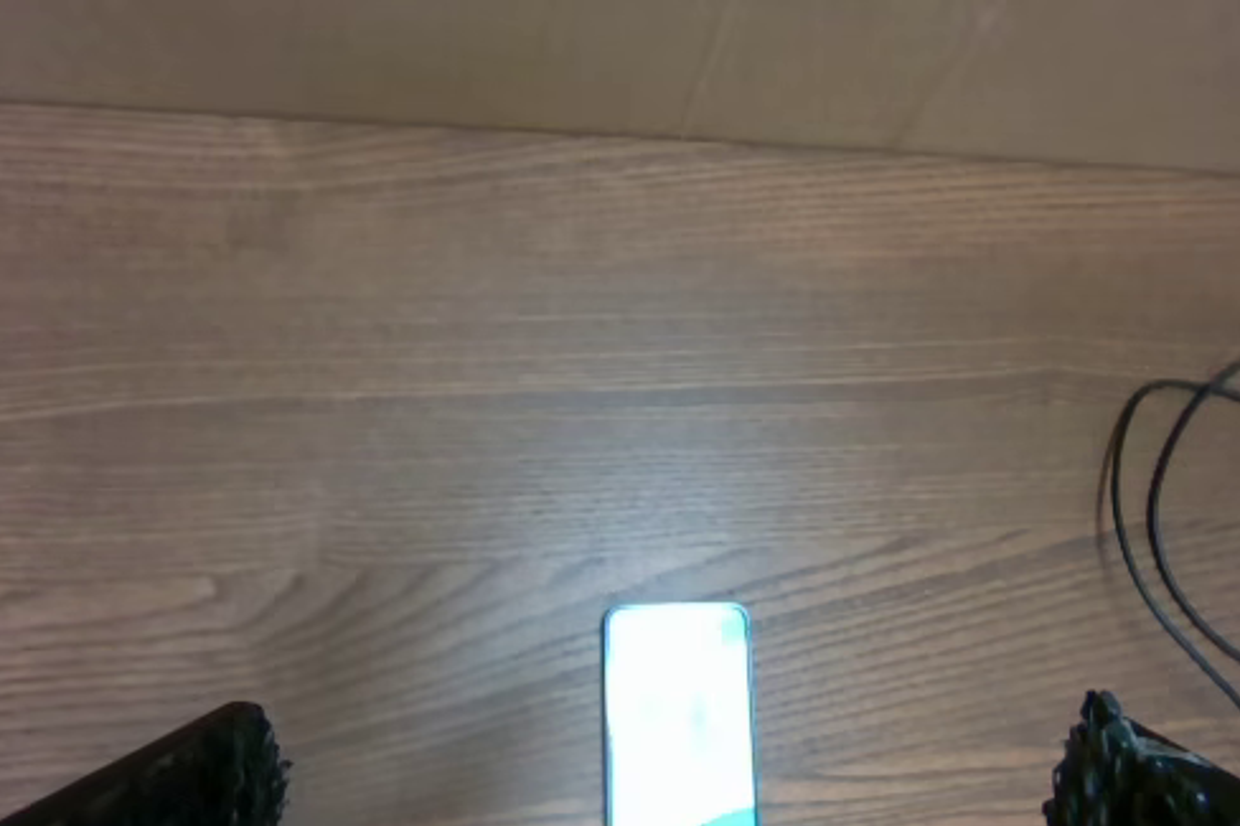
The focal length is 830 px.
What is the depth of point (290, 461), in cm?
41.4
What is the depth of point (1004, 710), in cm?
46.5
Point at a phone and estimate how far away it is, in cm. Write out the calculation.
Location: (677, 669)
Edges: (604, 761), (752, 757)
Span in pixels = sqrt((752 - 604)**2 + (761 - 757)**2) = 148 px
True span ~ 7.4 cm
Distance = focal length * true span / span in pixels = 830 * 7.4 / 148 = 41.5 cm
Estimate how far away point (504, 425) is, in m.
0.443
